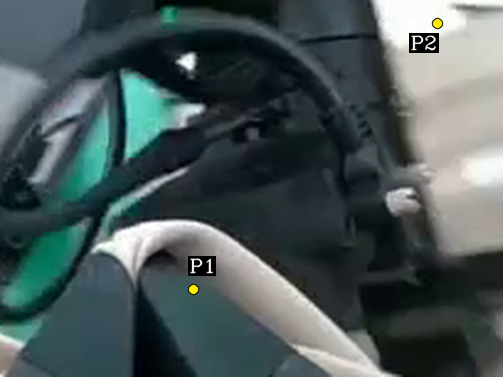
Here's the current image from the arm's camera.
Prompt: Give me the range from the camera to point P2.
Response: 54.1 centimetres

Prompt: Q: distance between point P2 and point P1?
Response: 47.6 centimetres

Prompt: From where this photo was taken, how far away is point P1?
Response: 9.5 centimetres

